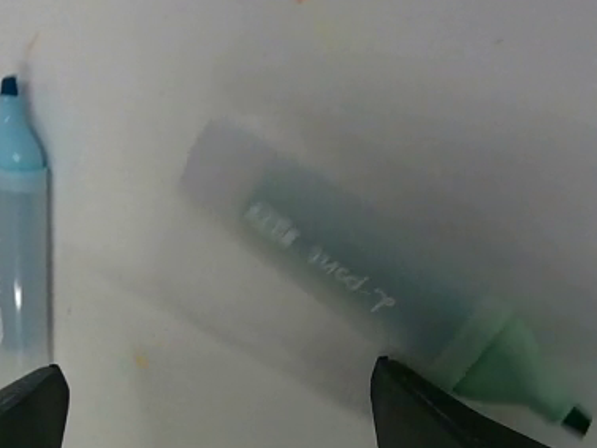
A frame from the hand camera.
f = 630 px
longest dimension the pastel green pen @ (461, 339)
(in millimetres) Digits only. 110
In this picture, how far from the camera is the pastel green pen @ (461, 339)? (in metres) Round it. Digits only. 0.14
